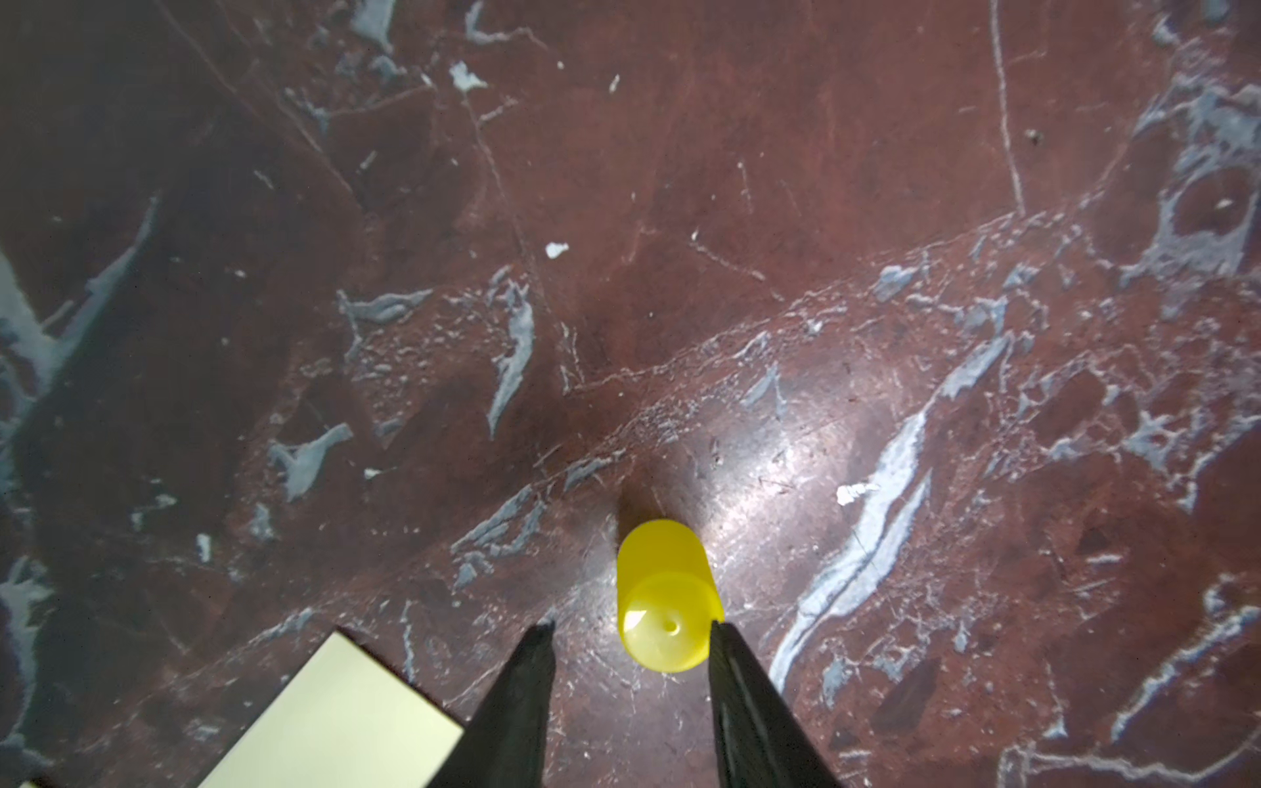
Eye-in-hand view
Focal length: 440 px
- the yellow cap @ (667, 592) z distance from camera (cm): 10.1
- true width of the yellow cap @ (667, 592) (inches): 0.9
